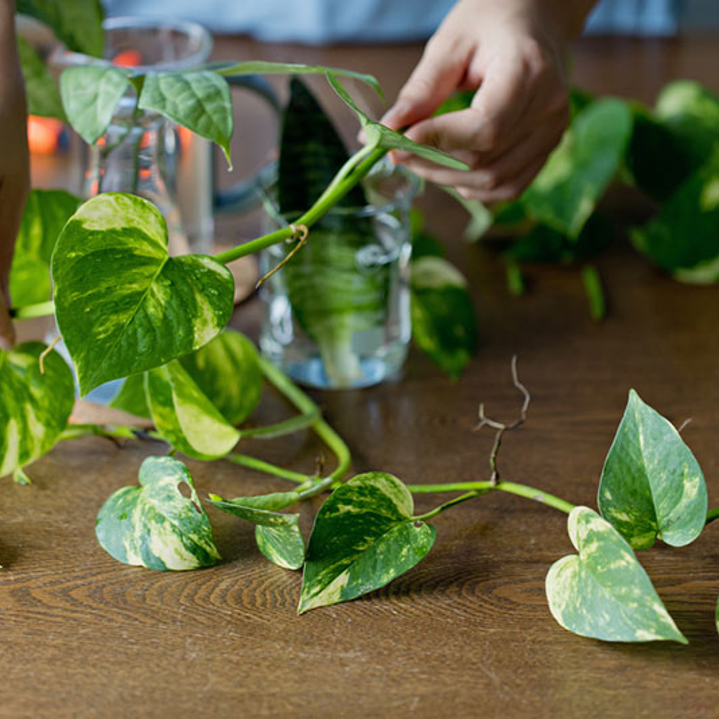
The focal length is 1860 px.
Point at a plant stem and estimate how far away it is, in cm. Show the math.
Position in the image: (318, 206)
Edges: (222, 263), (385, 150)
Span in the image = sqrt((385 - 222)^2 + (263 - 150)^2) = 198 px
Actual span ≈ 9.4 cm
Depth = focal length * actual span / span in the image = 1860 * 9.4 / 198 = 88.3 cm
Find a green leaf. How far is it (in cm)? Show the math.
Position in the image: (132, 292)
Edges: (76, 214), (178, 354)
Span in the image = sqrt((178 - 76)^2 + (354 - 214)^2) = 173 px
Actual span ≈ 7.6 cm
Depth = focal length * actual span / span in the image = 1860 * 7.6 / 173 = 81.7 cm
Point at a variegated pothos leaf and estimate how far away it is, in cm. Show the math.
Position in the image: (605, 587)
Edges: (567, 519), (648, 641)
Span in the image = sqrt((648 - 567)^2 + (641 - 519)^2) = 146 px
Actual span ≈ 6.3 cm
Depth = focal length * actual span / span in the image = 1860 * 6.3 / 146 = 80.3 cm
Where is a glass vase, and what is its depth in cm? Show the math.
Position in the image: (344, 290)
Edges: (309, 384), (389, 166)
Span in the image = sqrt((389 - 309)^2 + (384 - 166)^2) = 232 px
Actual span ≈ 12.8 cm
Depth = focal length * actual span / span in the image = 1860 * 12.8 / 232 = 102.6 cm
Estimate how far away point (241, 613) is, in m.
0.836
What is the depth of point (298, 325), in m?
1.026
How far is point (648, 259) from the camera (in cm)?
118.4
